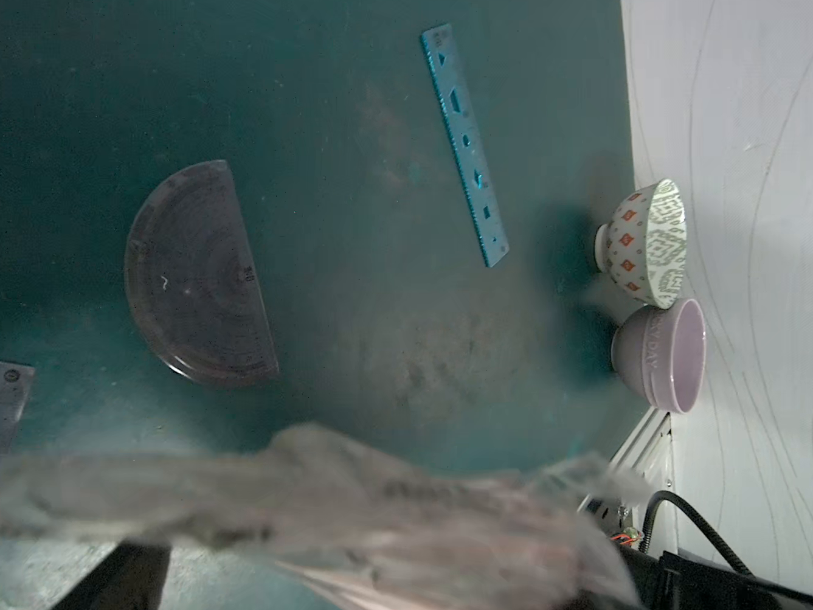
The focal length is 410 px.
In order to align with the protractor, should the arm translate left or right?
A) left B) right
A
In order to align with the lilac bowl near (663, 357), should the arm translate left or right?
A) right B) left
A
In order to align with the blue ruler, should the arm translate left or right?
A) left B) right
B
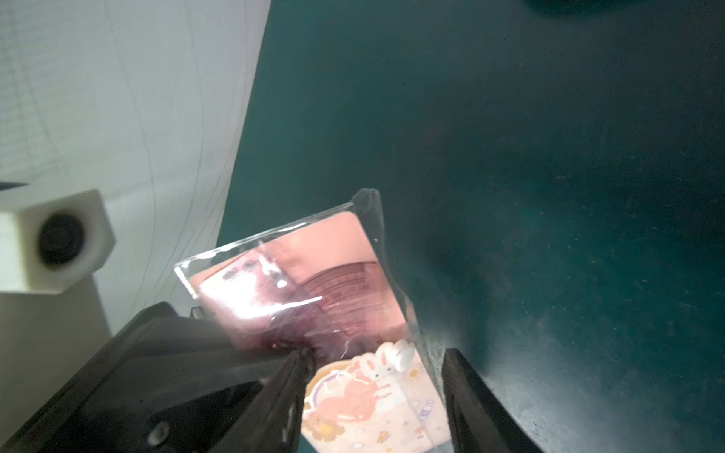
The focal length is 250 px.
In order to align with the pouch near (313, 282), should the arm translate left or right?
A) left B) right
A
